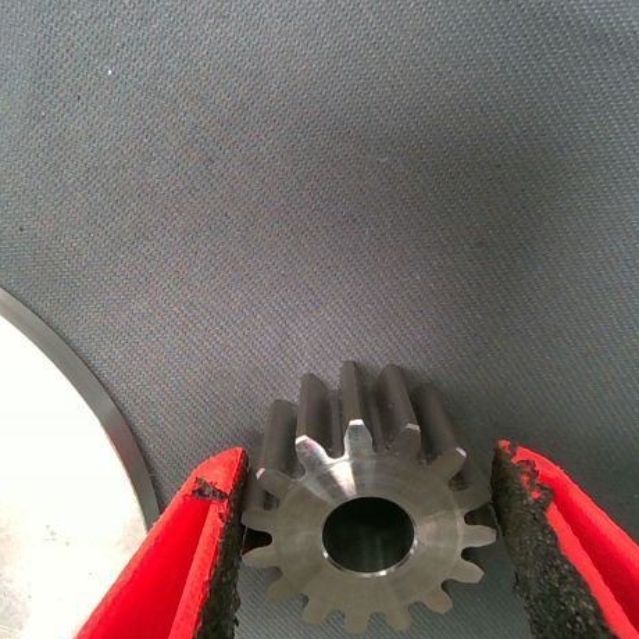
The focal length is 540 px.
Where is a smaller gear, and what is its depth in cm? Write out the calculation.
Position in the image: (366, 527)
Endpoints: (256, 465), (494, 536)
Size in the image = sqrt((494 - 256)^2 + (536 - 465)^2) = 248 px
Actual size: about 3.9 cm
Distance = focal length * actual size / size in the image = 540 * 3.9 / 248 = 8.5 cm
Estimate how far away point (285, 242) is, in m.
0.098
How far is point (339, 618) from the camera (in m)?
0.119
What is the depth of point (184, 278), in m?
0.099
